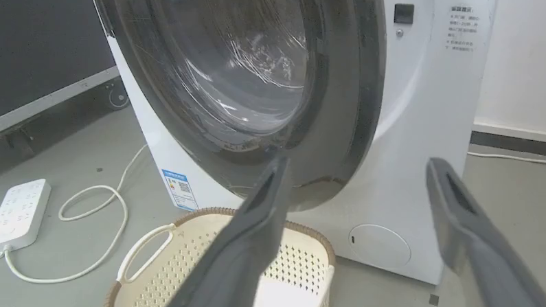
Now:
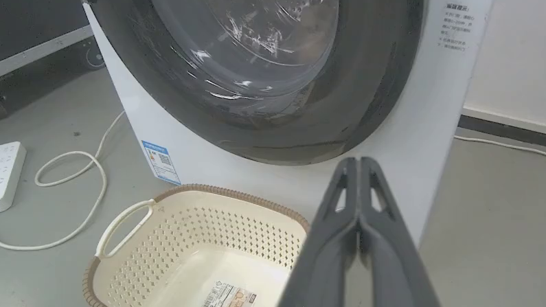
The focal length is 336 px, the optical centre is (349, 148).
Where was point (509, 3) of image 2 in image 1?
[513, 18]
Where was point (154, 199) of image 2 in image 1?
[174, 223]
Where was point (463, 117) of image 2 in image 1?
[475, 133]
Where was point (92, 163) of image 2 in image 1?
[114, 196]
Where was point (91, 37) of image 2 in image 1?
[114, 78]
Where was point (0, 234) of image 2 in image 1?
[24, 268]
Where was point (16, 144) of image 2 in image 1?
[42, 181]
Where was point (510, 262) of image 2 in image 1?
[541, 277]
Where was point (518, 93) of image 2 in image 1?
[532, 105]
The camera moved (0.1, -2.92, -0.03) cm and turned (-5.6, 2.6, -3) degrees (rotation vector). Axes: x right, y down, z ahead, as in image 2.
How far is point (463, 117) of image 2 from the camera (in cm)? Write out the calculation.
Same point in image 1: (475, 133)
Lens distortion: small
With the camera's turn undone = (475, 133) rotated by (5.6, -2.6, 3) degrees = (460, 107)
Parallax in y = 107 - 117 = -10 px
Pixels from centre = 107 - 148 = -41 px
Depth = (focal length * move down - pixels from centre * move ahead) / parallax = (336 * (-2.92) - (-41) * (-0.03)) / (-10) = (-981.12 - 1.23) / (-10) = -982.35 / (-10) = 98.2 cm
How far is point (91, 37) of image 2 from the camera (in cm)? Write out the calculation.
Same point in image 1: (114, 78)
Lens distortion: too large to triangulate
Depth by eye: about 117.1 cm
